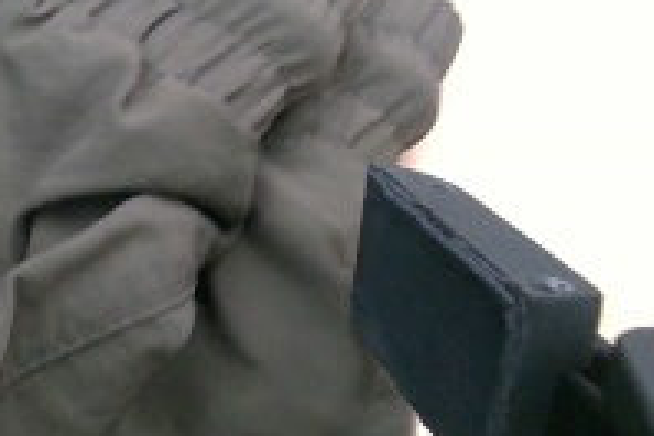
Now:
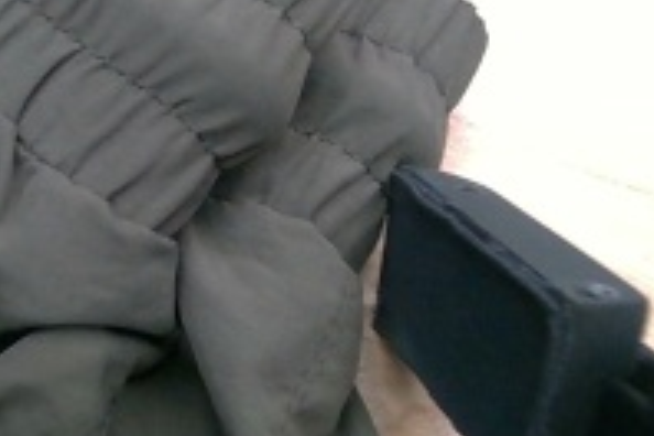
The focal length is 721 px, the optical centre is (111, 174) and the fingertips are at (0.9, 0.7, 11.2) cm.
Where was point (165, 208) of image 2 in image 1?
[256, 116]
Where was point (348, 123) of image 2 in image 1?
[368, 84]
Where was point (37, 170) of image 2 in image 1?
[160, 79]
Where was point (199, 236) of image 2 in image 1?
[265, 156]
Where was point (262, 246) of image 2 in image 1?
[317, 163]
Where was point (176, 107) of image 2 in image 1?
[264, 47]
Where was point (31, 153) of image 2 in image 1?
[152, 69]
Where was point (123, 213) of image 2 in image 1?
[230, 113]
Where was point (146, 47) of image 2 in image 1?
[239, 5]
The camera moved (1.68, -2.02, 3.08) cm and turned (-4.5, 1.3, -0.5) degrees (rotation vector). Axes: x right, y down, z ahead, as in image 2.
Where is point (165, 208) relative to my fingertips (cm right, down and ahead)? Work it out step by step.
Same point in image 1: (256, 116)
Lens distortion: small
Corrected for the turn = (256, 116) rotated by (4.5, -1.3, 0.5) degrees = (241, 60)
Shift in y = 60 − 208 = -148 px
Pixels from centre = 60 − 174 = -114 px
Depth = (focal length × move down − pixels from centre × move ahead) / shift = (721 × (-2.02) − (-114) × 3.08) / (-148) = (-1456.42 − (-351.12)) / (-148) = -1105.3 / (-148) = 7.5 cm
Right of the camera = (x − centre x) × depth / focal length = (165 − 111) × 7.5 / 721 = 0.6 cm
Down from the camera = (y − centre y) × depth / focal length = (208 − 174) × 7.5 / 721 = 0.4 cm
From the fingertips = (right, down, depth) − fingertips = (0.6, 0.4, 7.5) − (0.9, 0.7, 11.2) = (-0.3, -0.3, -3.7) cm
If I closed now, would that point be between the fingertips? maybe
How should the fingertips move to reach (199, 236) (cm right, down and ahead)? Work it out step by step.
Same point in image 1: (265, 156)
Lens distortion: small
Corrected for the turn = (265, 156) rotated by (4.5, -1.3, 0.5) degrees = (249, 101)
Shift in y = 101 − 236 = -135 px
Pixels from centre = 101 − 174 = -73 px
Depth = (focal length × move down − pixels from centre × move ahead) / shift = (721 × (-2.02) − (-73) × 3.08) / (-135) = (-1456.42 − (-224.84)) / (-135) = -1231.58 / (-135) = 9.1 cm
Right of the camera = (x − centre x) × depth / focal length = (199 − 111) × 9.1 / 721 = 1.1 cm
Down from the camera = (y − centre y) × depth / focal length = (236 − 174) × 9.1 / 721 = 0.8 cm
From the fingertips = (right, down, depth) − fingertips = (1.1, 0.8, 9.1) − (0.9, 0.7, 11.2) = (0.2, 0.1, -2.1) cm
If I closed now, would that point be between the fingertips? yes
